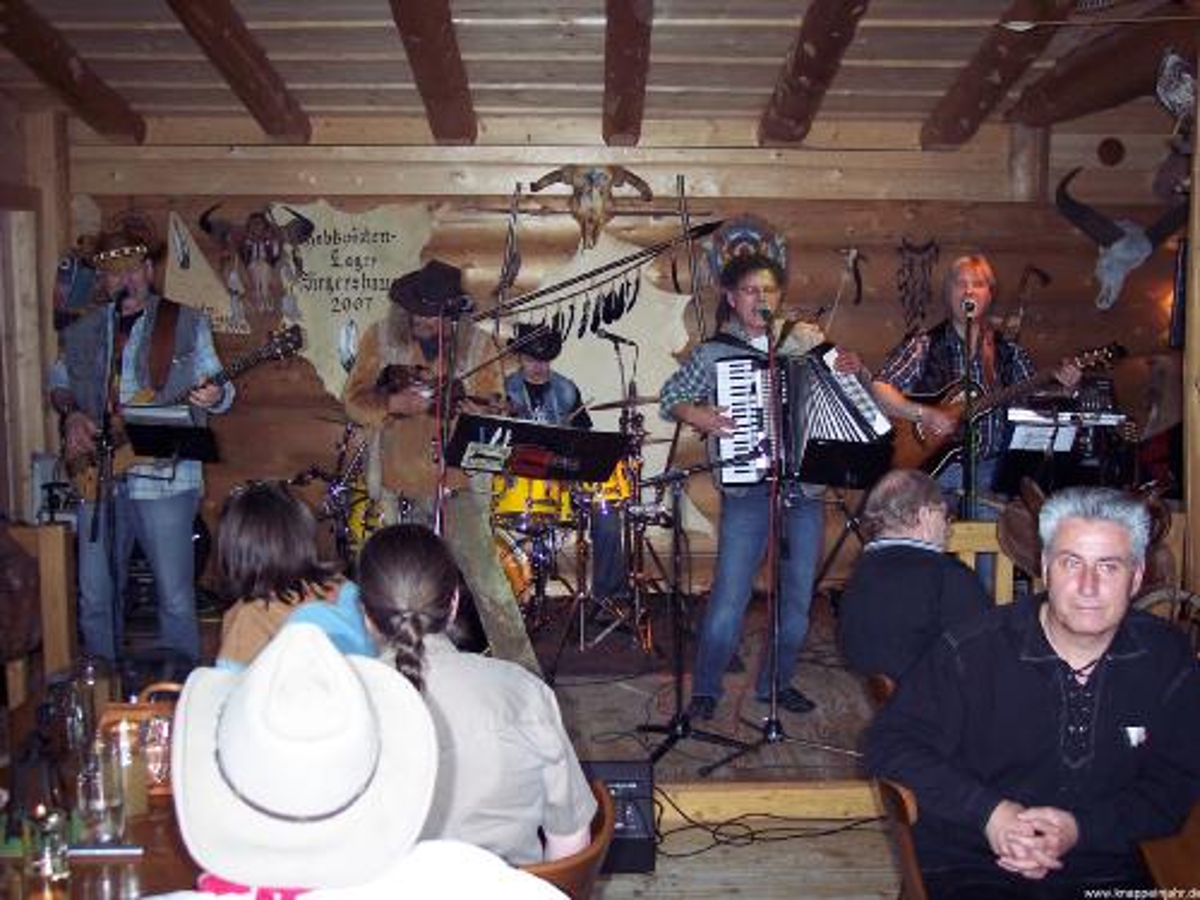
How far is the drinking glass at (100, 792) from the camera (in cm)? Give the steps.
Edges: (96, 738), (102, 847)
Real span ≈ 17.1 cm
Span in pixels = √((102 - 96)² + (847 - 738)²) = 109 px
Focal length ≈ 1350 px
Distance = focal length × real span / span in pixels = 1350 × 17.1 / 109 = 211.8 cm
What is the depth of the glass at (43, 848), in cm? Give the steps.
Edges: (43, 804), (48, 883)
Real span ≈ 12.5 cm
Span in pixels = √((48 - 43)² + (883 - 804)²) = 79 px
Distance = focal length × real span / span in pixels = 1350 × 12.5 / 79 = 213.6 cm
